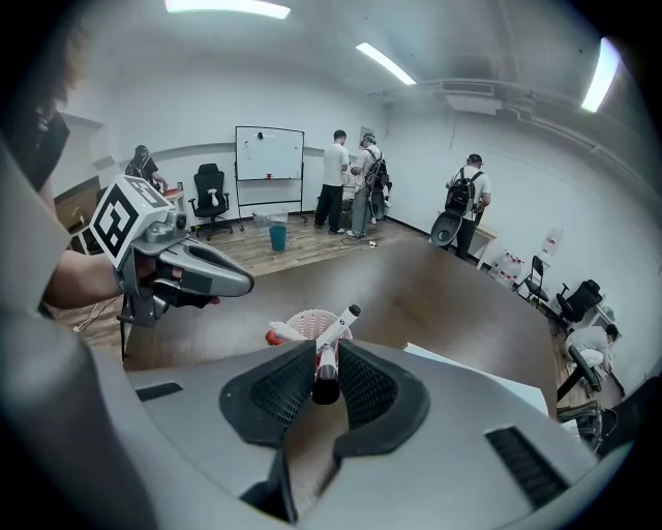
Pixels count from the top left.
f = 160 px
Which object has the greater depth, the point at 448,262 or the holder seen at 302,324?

The point at 448,262

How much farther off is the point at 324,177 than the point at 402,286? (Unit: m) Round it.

~2.0 m

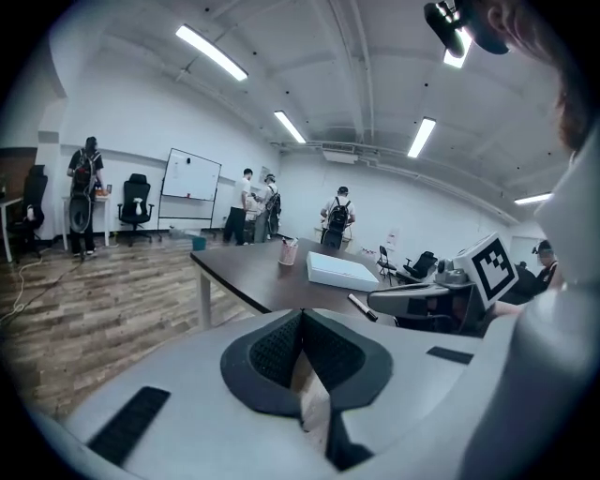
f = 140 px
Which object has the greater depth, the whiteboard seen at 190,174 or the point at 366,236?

The point at 366,236

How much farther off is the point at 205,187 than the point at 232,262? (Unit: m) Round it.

~2.2 m

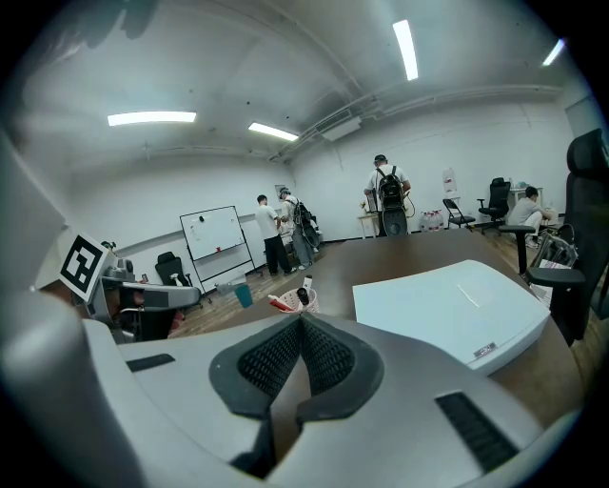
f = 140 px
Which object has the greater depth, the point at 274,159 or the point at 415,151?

The point at 274,159

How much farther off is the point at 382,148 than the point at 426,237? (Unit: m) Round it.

~2.2 m

